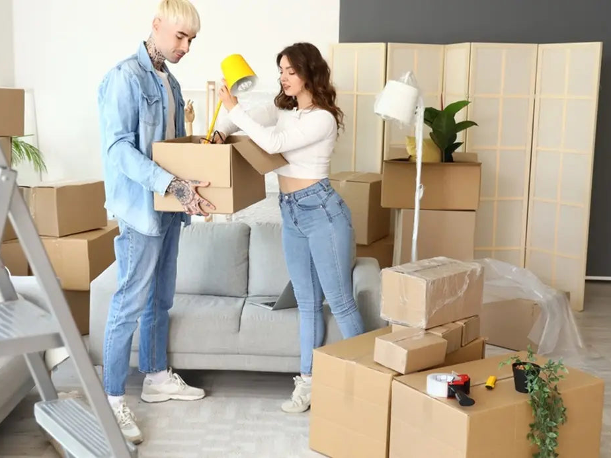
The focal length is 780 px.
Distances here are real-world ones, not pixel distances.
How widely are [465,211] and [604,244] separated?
2.07 metres

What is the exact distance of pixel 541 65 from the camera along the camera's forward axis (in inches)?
196

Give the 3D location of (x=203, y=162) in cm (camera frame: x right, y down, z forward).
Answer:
(-35, -23, 268)

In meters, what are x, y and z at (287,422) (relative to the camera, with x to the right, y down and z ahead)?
(-0.07, 0.78, 3.14)

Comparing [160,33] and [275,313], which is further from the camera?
[275,313]

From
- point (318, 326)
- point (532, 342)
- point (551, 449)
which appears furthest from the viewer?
point (532, 342)

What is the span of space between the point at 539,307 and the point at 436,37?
228 centimetres

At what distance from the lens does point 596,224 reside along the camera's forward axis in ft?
18.6

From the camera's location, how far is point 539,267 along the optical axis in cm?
520

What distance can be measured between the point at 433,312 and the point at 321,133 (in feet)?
2.57

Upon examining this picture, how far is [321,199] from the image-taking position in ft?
9.66

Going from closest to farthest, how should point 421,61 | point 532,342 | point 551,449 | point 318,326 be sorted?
point 551,449 < point 318,326 < point 532,342 < point 421,61

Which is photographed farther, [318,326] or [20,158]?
[20,158]

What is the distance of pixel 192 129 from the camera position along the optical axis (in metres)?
5.25

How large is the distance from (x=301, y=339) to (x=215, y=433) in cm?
50

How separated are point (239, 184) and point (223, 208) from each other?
0.36 ft

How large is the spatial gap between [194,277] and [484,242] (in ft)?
7.71

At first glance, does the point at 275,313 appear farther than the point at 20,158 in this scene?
No

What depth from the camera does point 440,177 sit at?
4040 millimetres

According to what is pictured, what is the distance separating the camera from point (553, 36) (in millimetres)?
5435

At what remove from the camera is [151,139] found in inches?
110

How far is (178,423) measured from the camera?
309 centimetres

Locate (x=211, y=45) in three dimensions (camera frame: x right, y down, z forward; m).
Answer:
(-0.66, -1.29, 5.50)
